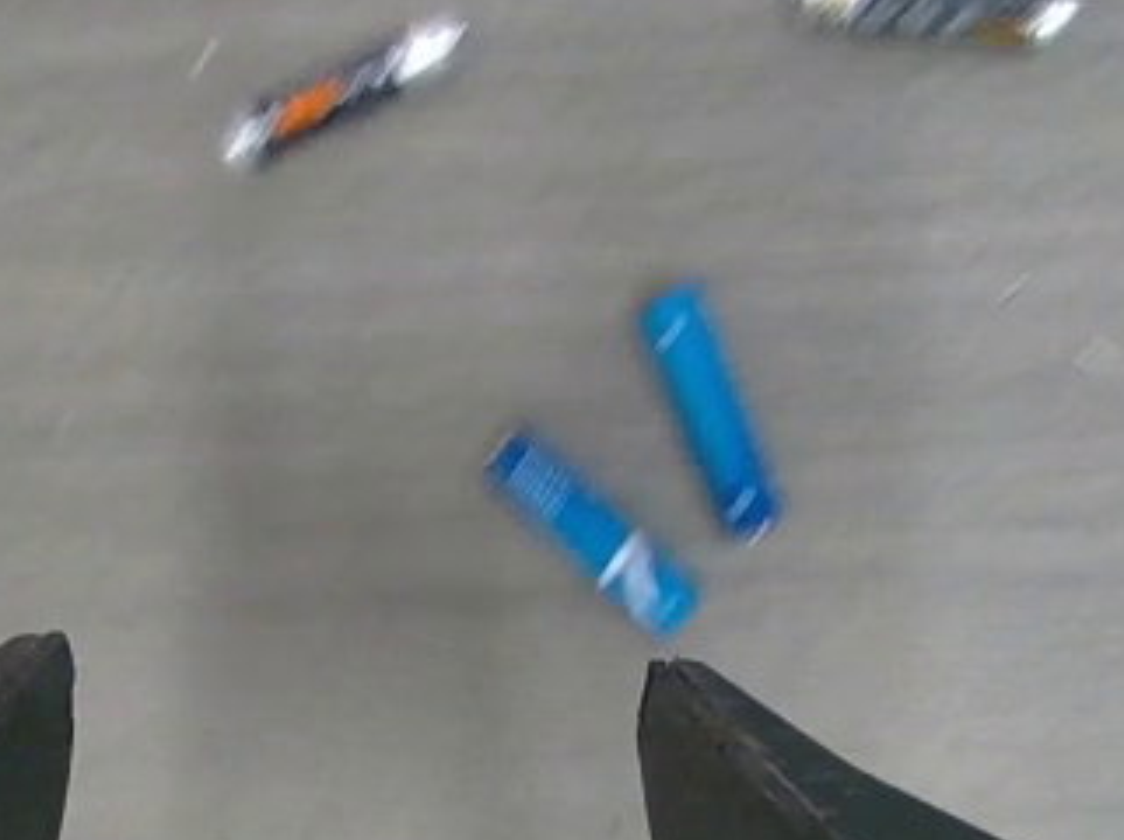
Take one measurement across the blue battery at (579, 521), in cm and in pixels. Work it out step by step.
True span ≈ 4.3 cm
Opposite edges: (498, 445), (685, 620)
Span in the image = √((685 - 498)² + (620 - 445)²) = 256 px
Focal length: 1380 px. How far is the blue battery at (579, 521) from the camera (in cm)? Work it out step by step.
Distance = focal length · true span / span in the image = 1380 · 4.3 / 256 = 23.2 cm
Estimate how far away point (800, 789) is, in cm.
10.4
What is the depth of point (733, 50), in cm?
23.5
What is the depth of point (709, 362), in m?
0.228
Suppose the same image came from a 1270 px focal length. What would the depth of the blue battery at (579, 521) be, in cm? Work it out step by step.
Distance = focal length · true span / span in the image = 1270 · 4.3 / 256 = 21.3 cm
